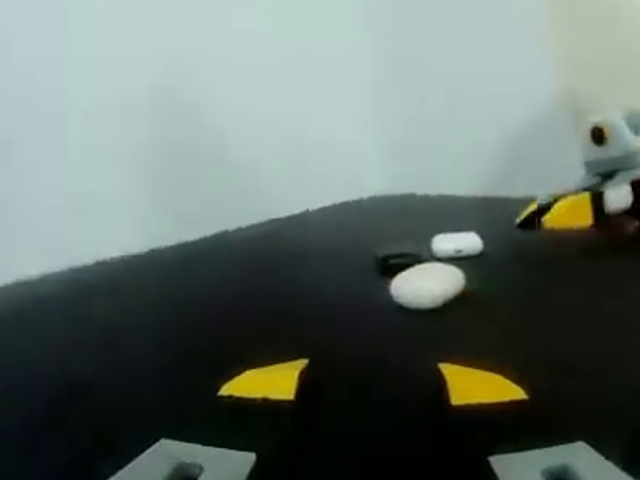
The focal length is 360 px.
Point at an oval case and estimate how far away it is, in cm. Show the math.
Position in the image: (427, 284)
Edges: (388, 286), (466, 286)
Span in the image = 466 - 388 = 78 px
Actual span ≈ 6.3 cm
Depth = focal length · actual span / span in the image = 360 · 6.3 / 78 = 29.1 cm
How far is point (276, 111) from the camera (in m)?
0.725
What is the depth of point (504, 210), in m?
0.605
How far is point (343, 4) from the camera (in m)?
0.837
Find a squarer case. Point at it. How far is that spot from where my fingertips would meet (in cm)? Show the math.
Where the fingertips would meet: at (366, 338), depth ≈ 12.4 cm
Squarer case: at (457, 244), depth ≈ 38.4 cm
Forward = object depth - fingertip depth = 38.4 - 12.4 = 26.0 cm
Right of the fingertips ≈ 9.5 cm
Down from the fingertips ≈ -0.3 cm
Total distance = √(forward² + right² + down²) = √(26.0² + 9.5² + (-0.3)²) = 27.7 cm
